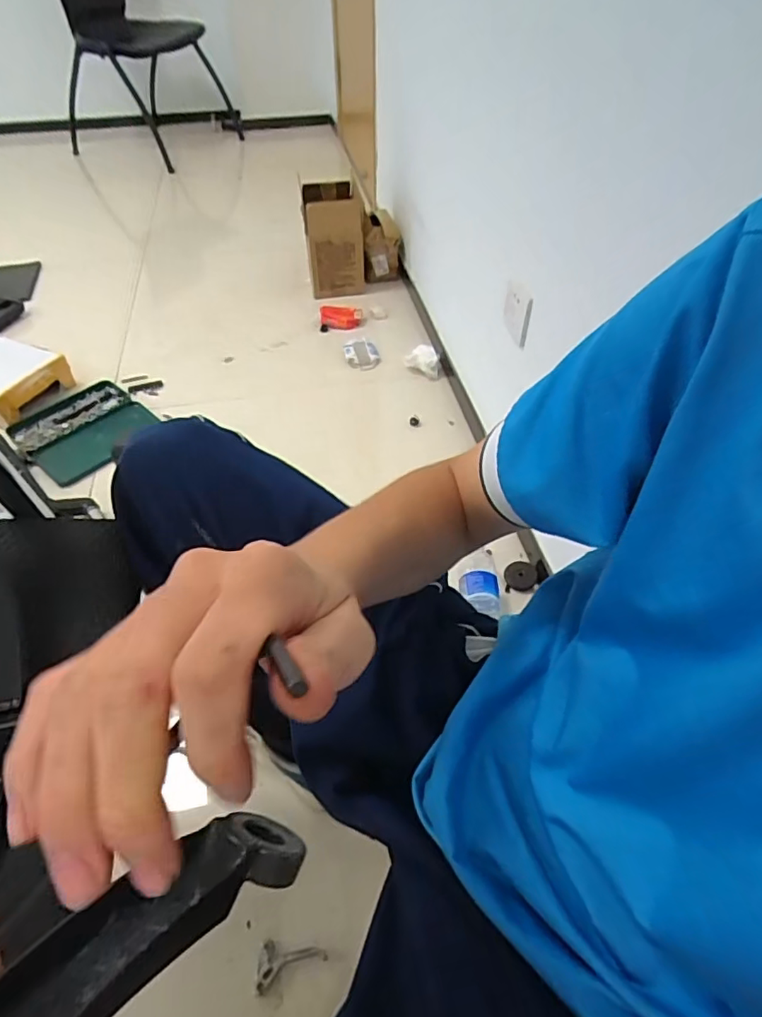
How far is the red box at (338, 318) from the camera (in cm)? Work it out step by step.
Opposite edges: (319, 318), (362, 316)
Actual span ≈ 11.6 cm
Span in the image = sqrt((362 - 319)^2 + (318 - 316)^2) = 43 px
Focal length ≈ 560 px
Depth = focal length * actual span / span in the image = 560 * 11.6 / 43 = 151.1 cm
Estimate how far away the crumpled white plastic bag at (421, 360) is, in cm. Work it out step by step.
Opposite edges: (404, 362), (440, 362)
Actual span ≈ 8.6 cm
Span in the image = 440 - 404 = 36 px
Depth = focal length * actual span / span in the image = 560 * 8.6 / 36 = 133.8 cm
